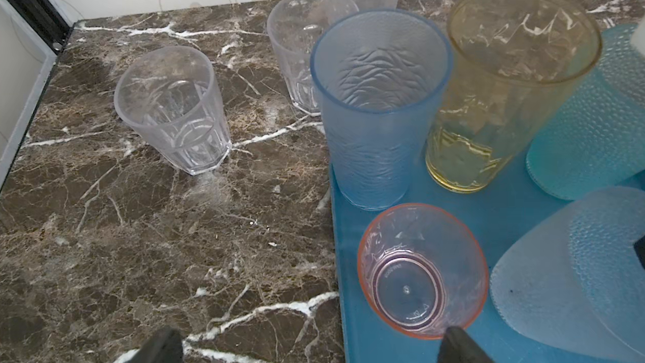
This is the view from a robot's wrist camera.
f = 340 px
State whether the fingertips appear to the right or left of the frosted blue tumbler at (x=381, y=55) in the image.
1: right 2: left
2: left
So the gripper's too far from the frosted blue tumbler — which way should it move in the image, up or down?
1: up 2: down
1: up
